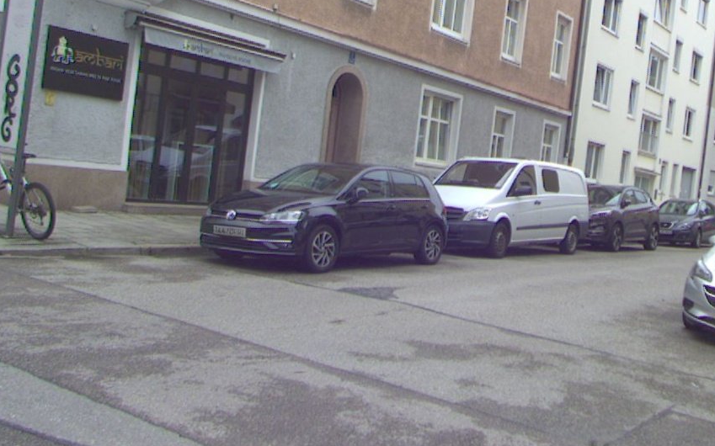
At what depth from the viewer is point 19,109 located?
34.7ft

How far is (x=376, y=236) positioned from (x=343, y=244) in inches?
26.1

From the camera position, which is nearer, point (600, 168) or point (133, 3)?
point (133, 3)

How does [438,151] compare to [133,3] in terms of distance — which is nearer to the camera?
[133,3]

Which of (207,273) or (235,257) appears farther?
(235,257)

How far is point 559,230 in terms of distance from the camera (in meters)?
16.9

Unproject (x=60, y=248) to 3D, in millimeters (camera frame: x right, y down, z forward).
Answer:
(-3450, 276, 10425)

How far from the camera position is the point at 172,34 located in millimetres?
14272

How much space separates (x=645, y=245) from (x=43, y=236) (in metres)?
15.9

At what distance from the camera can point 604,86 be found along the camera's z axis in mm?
30100

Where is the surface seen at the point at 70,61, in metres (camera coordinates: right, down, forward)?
(-4.30, -2.38, 13.27)

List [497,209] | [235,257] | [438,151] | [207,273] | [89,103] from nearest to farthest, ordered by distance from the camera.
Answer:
[207,273] → [235,257] → [89,103] → [497,209] → [438,151]

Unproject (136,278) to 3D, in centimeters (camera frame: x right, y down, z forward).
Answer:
(-226, 55, 913)

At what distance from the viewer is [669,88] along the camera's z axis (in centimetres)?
3559

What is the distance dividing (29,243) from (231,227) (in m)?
2.30

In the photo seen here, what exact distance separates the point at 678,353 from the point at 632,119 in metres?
26.2

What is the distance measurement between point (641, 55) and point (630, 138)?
325cm

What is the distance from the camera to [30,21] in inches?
414

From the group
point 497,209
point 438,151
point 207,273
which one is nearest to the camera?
point 207,273

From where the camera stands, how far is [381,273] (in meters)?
11.3

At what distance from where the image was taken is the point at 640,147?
33.8 meters

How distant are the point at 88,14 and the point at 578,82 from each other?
18.6 m

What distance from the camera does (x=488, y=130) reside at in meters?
23.4
